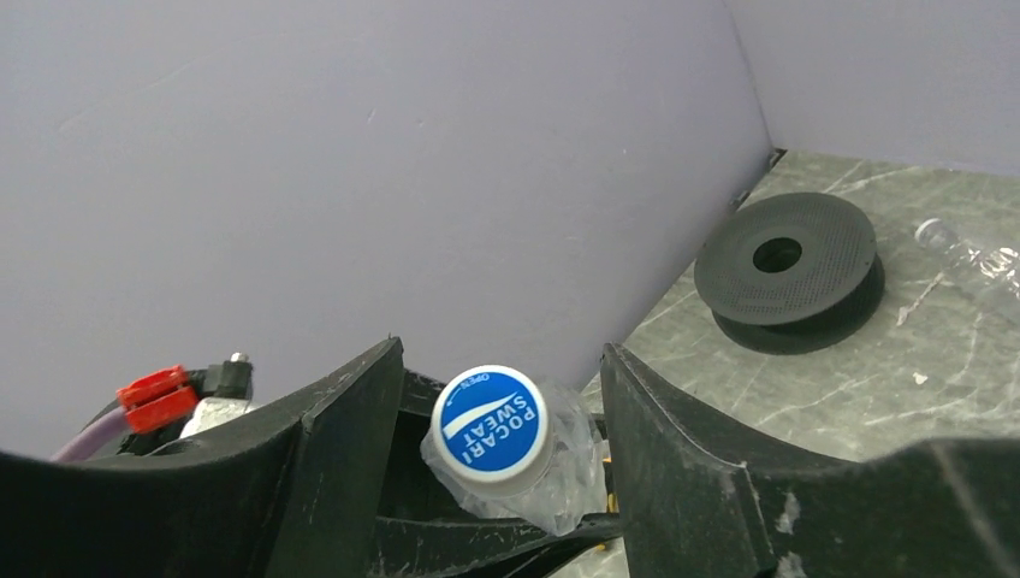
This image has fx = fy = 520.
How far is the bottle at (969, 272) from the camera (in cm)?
54.9
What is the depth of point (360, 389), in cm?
11.0
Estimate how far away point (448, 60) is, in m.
0.545
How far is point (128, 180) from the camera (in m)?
0.449
